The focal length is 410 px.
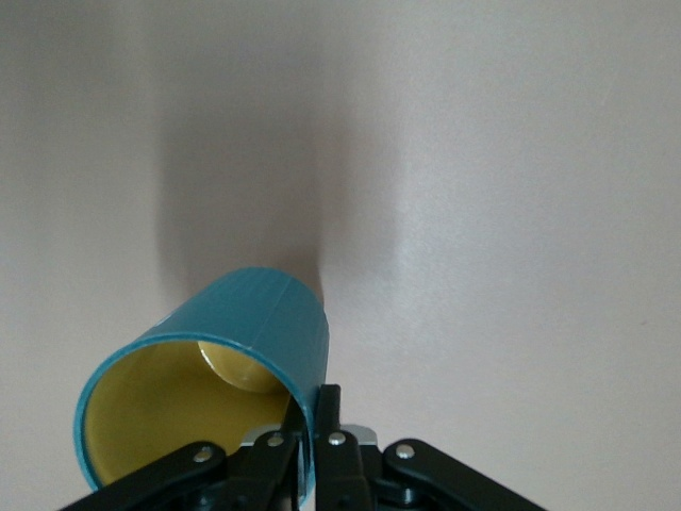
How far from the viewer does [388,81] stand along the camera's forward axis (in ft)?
0.706

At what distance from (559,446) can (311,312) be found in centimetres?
19.6

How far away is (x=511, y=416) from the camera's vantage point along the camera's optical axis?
25.7cm

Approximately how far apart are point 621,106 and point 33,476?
1.387ft

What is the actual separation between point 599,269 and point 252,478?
22.5cm

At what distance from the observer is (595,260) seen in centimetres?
23.4

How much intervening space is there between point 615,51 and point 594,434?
225 mm

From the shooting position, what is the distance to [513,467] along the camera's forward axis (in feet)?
0.870

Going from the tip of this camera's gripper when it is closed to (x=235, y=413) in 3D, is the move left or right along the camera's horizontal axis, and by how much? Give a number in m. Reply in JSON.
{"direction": "left", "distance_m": 0.039}

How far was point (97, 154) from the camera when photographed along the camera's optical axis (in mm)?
226

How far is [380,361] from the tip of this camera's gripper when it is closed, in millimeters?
93

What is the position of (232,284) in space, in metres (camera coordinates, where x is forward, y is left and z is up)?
(0.171, 0.046, -0.011)

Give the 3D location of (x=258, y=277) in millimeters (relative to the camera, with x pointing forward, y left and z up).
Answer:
(185, 38, -9)

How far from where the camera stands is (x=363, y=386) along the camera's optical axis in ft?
0.833

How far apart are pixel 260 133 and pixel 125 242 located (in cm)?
10.1

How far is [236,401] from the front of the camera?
0.653 feet

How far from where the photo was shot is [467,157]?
0.732 feet

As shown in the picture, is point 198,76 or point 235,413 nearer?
point 235,413

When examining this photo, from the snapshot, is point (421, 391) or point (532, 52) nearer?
point (532, 52)

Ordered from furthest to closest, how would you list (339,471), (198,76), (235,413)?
1. (198,76)
2. (235,413)
3. (339,471)

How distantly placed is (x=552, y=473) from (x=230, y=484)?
254mm

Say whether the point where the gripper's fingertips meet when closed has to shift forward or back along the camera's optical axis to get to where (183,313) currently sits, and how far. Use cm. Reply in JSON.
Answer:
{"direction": "back", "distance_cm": 2.4}

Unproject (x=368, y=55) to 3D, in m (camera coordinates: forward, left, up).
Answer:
(0.213, -0.013, 0.104)

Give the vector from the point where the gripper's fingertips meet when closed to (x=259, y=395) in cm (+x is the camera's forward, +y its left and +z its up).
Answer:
(4.4, 3.2, -1.0)

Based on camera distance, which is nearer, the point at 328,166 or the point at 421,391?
the point at 328,166

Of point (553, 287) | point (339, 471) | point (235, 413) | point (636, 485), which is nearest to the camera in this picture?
point (339, 471)

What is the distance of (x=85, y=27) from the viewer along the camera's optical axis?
0.212 meters
